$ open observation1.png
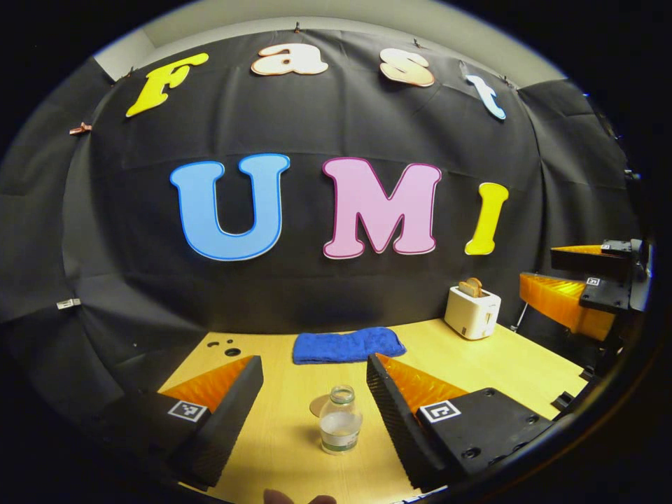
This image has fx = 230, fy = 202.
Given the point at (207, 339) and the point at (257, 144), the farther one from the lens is the point at (207, 339).
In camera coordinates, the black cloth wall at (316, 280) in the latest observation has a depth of 25 inches.
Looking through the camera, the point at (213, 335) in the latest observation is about 27 inches away.
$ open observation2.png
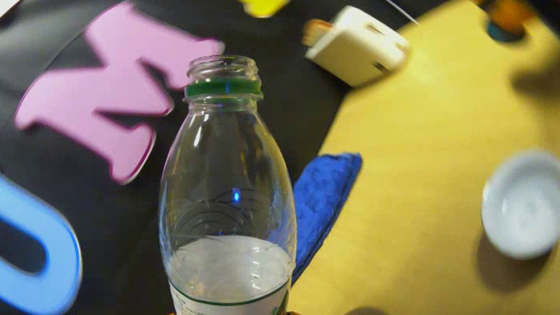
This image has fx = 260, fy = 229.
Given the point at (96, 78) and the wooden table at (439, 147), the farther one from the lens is the point at (96, 78).
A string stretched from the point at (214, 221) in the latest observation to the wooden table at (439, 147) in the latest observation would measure 13 inches.
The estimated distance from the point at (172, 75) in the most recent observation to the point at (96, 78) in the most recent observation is 6 inches.
